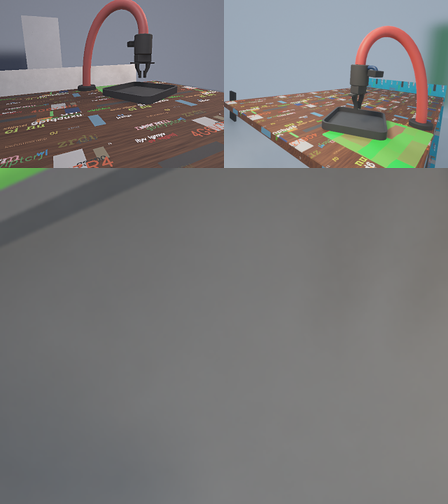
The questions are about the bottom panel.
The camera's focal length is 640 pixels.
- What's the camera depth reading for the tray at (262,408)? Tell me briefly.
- It's about 19.5 cm away.
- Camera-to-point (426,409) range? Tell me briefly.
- I'd say 18.7 cm.
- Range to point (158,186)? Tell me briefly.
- Maybe 19.4 cm.
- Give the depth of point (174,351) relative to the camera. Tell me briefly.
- It's roughly 19.7 cm from the lens.
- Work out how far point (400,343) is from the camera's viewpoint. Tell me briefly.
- The depth is 18.7 cm.
